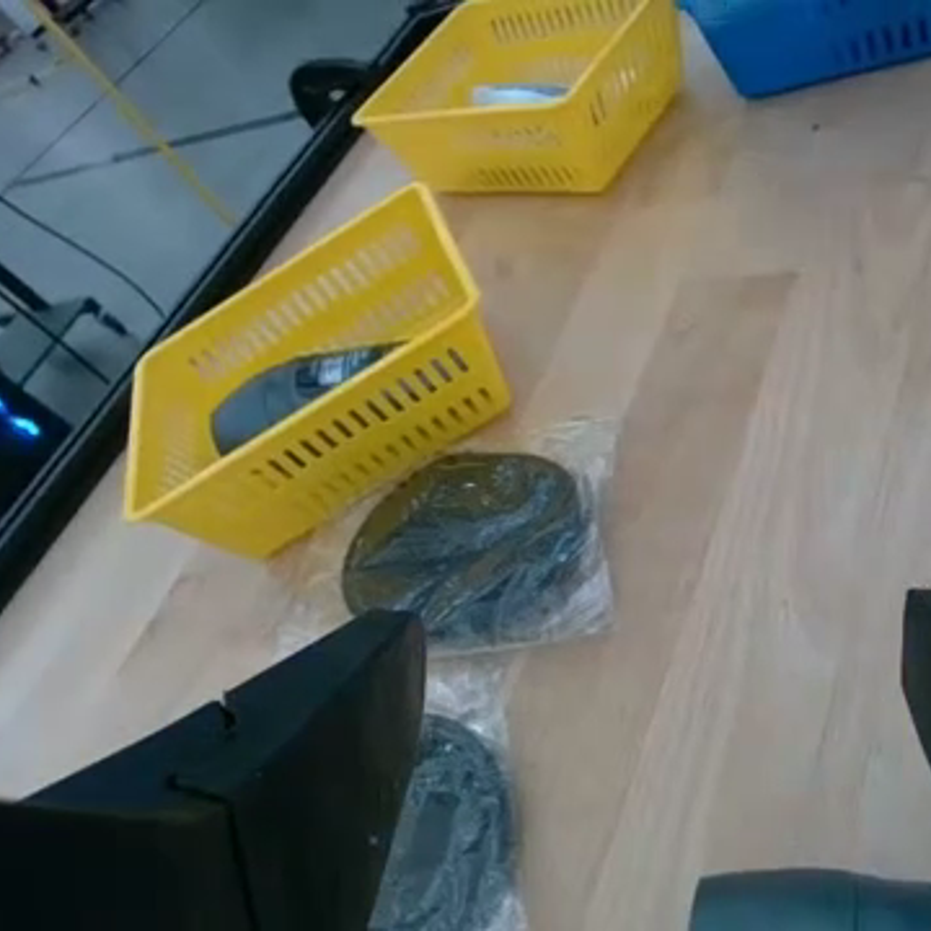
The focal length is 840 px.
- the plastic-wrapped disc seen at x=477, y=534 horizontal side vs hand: Left
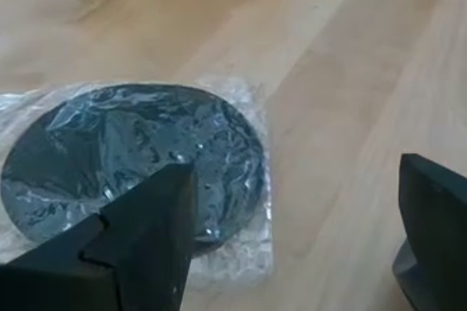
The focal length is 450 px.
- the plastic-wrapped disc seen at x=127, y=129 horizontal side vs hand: Left
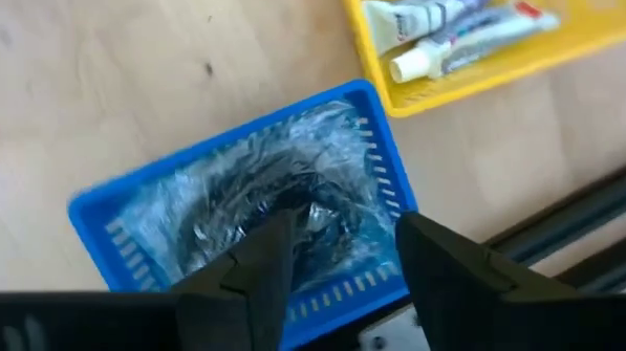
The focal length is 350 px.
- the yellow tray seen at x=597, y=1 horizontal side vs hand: Right
